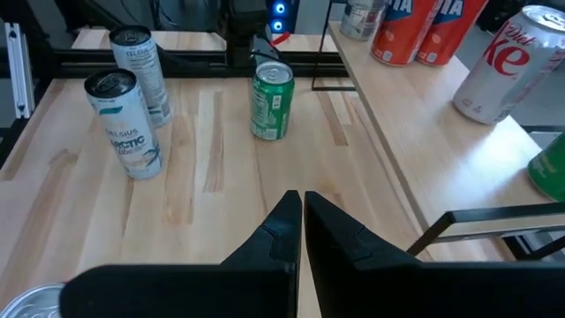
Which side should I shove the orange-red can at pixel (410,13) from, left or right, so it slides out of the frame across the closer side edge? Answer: Left
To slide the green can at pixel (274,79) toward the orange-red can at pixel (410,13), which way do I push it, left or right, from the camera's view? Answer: Right
